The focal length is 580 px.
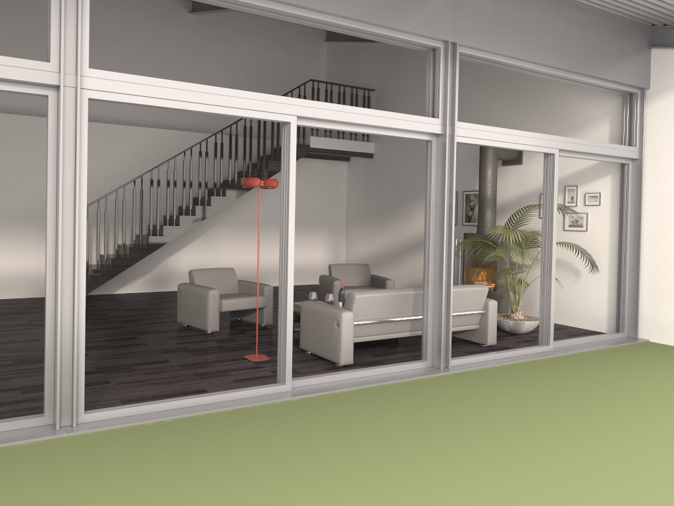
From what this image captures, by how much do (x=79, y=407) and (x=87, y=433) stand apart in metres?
0.20

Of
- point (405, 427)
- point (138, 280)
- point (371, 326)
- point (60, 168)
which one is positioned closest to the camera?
point (60, 168)

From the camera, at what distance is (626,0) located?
238 inches

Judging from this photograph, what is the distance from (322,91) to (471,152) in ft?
16.9

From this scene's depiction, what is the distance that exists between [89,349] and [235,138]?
5.34m

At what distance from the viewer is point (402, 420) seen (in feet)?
13.5

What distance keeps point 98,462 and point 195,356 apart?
2538 mm

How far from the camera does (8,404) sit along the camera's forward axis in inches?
168

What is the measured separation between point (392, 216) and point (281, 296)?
6.99 metres

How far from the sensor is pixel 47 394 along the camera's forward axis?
3815 mm

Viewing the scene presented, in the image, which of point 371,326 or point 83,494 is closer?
point 83,494

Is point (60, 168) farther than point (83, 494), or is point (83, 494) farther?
point (60, 168)

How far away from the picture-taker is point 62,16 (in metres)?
3.68

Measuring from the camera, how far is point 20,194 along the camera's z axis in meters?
9.56

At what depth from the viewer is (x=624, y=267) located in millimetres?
7228

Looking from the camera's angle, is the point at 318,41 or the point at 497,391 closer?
the point at 497,391

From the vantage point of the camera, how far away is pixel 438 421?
4090 millimetres

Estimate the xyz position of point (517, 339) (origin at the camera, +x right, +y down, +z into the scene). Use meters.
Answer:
(2.18, 1.32, 7.04)

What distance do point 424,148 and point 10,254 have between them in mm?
7269

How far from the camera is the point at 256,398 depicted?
175 inches

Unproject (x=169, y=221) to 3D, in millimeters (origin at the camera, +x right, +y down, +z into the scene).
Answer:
(-3008, -156, 10473)

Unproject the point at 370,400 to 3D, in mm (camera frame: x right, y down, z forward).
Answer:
(258, 1324, 4534)

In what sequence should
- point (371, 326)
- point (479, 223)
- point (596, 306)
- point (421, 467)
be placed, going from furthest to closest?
1. point (479, 223)
2. point (596, 306)
3. point (371, 326)
4. point (421, 467)
